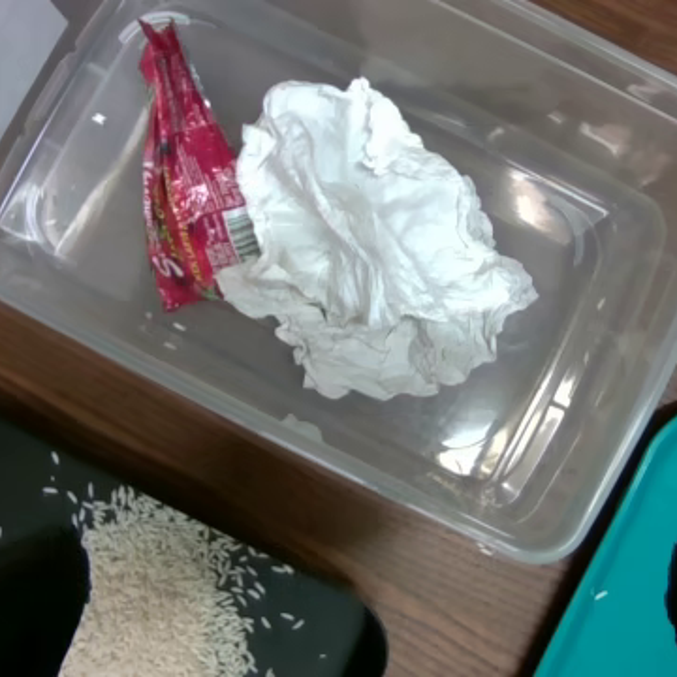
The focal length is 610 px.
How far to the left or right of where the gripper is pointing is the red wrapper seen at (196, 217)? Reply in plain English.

8.9 cm left, roughly.

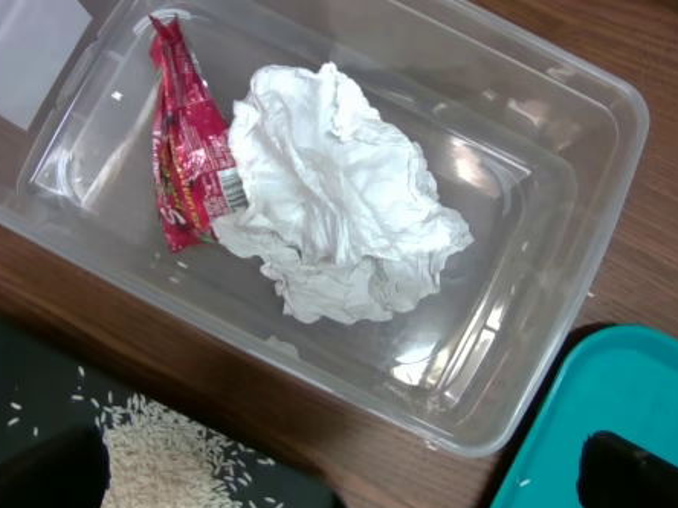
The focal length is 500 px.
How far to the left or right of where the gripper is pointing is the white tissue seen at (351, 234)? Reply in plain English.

0.4 cm right, roughly.

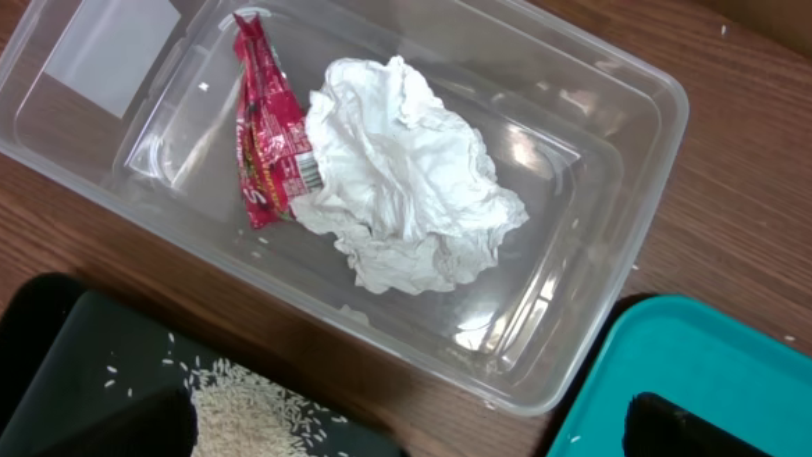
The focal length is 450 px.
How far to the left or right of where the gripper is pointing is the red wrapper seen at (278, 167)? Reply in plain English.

8.7 cm left, roughly.

